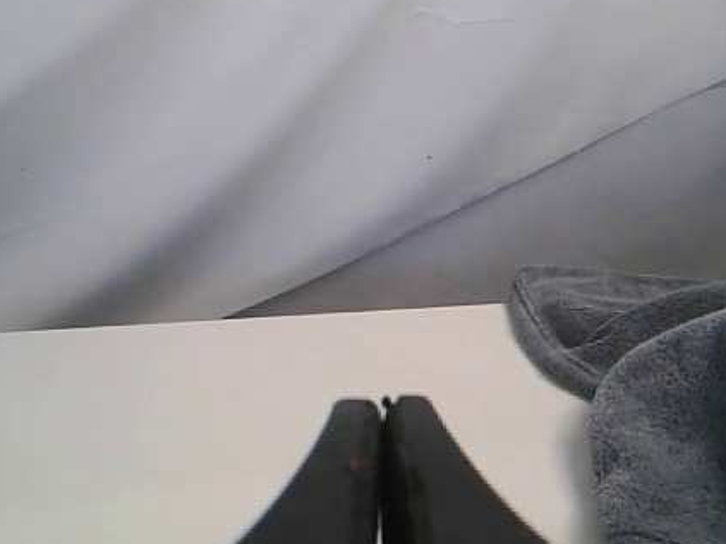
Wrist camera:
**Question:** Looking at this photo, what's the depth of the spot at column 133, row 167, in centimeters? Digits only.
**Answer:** 66.3

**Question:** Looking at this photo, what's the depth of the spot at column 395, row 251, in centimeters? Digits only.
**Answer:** 74.0

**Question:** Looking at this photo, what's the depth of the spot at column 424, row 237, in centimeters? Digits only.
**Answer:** 73.8

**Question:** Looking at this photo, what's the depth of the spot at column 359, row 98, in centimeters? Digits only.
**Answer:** 66.9

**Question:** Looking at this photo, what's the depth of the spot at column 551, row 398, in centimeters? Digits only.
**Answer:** 43.1

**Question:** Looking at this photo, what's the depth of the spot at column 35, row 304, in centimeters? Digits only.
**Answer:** 69.9

